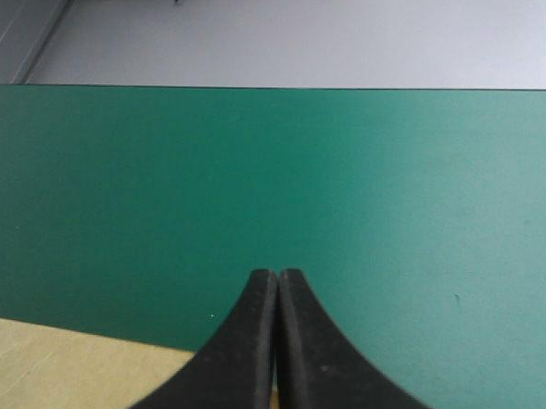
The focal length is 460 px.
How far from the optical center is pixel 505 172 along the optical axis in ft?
1.40

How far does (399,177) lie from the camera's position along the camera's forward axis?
0.46 m

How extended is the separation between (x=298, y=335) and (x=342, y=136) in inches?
17.43

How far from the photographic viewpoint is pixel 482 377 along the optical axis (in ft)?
1.18

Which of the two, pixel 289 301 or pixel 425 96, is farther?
pixel 425 96

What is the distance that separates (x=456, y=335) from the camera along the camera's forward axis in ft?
1.24

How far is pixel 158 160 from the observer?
0.60 m

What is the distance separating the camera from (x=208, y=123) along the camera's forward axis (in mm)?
597

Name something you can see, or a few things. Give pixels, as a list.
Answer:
- box (60, 380)

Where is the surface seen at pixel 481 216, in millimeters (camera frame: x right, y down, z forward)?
(187, 10, 415)

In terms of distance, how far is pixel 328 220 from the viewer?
1.542 ft

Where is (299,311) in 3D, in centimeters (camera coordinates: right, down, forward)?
(0.6, 2.2, 9.6)

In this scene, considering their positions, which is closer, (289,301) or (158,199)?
(289,301)

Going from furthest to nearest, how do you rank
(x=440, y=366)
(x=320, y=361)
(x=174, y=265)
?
(x=174, y=265) > (x=440, y=366) > (x=320, y=361)

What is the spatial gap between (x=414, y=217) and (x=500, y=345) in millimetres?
128

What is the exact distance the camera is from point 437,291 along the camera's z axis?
398 mm

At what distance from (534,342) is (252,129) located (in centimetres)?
36.5

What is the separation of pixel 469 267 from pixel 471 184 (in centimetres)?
8.3
